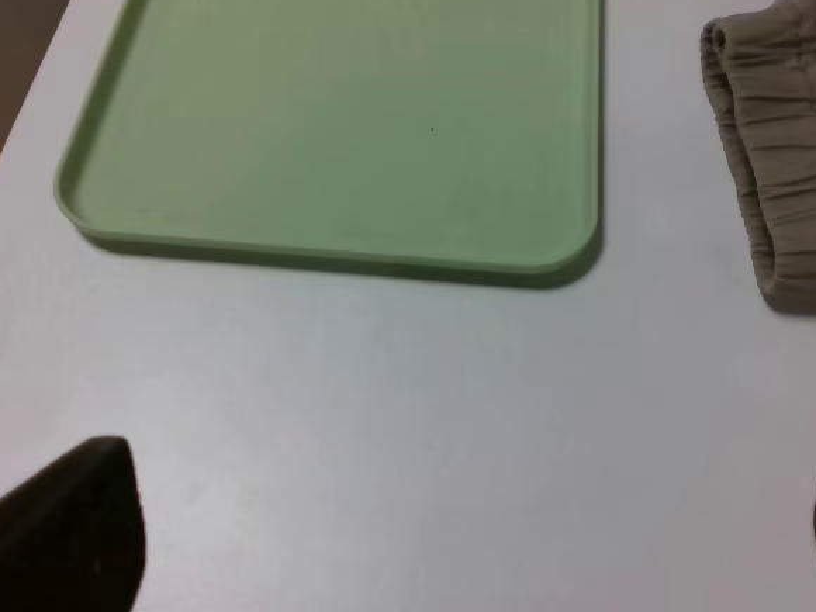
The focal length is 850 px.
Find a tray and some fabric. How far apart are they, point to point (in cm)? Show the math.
Tray: at (321, 102), depth ~ 44.8 cm
Fabric: at (797, 71), depth ~ 43.7 cm
Offset across the image ~ 24.3 cm
Depth offset = 44.8 - 43.7 = 1.1 cm
Distance = sqrt(offset across the image**2 + depth offset**2) = sqrt(24.3**2 + 1.1**2) = 24.3 cm
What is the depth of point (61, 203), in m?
0.409
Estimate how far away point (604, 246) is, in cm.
40.2
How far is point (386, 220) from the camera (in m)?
0.410
